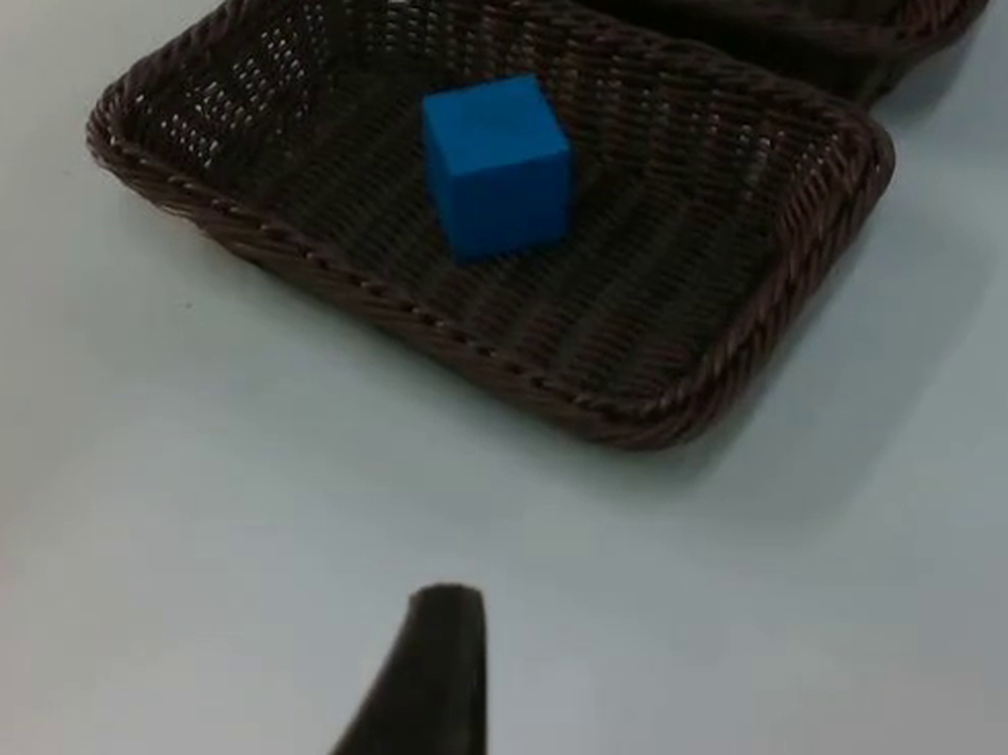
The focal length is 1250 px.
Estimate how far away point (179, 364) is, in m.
0.510
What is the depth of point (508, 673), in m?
0.413
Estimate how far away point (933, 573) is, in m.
0.431
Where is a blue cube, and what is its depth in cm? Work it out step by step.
Position in the image: (497, 167)
Edge pixels: (480, 84), (517, 250)
Span in pixels = √((517 − 480)² + (250 − 84)²) = 170 px
Actual span ≈ 7.0 cm
Depth = focal length × actual span ÷ span in pixels = 1250 × 7.0 ÷ 170 = 51.5 cm
